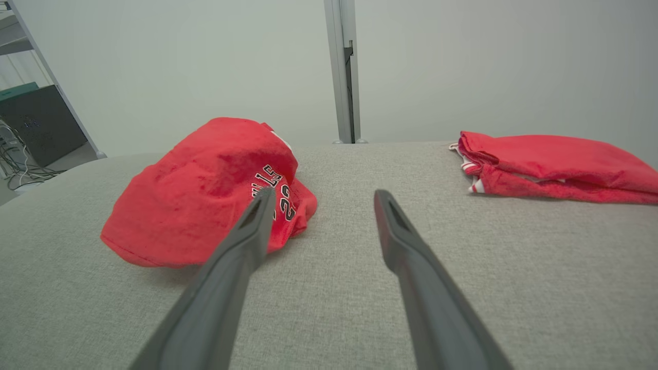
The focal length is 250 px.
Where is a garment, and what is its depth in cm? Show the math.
Pixel: (183, 201)
Endpoints: (138, 264), (290, 149)
Apparent size = sqrt((290 - 138)**2 + (264 - 149)**2) = 191 px
Actual size ~ 15.7 cm
Distance = focal length * actual size / apparent size = 250 * 15.7 / 191 = 20.5 cm
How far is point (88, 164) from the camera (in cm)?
54.1
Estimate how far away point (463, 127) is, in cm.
64.1
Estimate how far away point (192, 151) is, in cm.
21.3
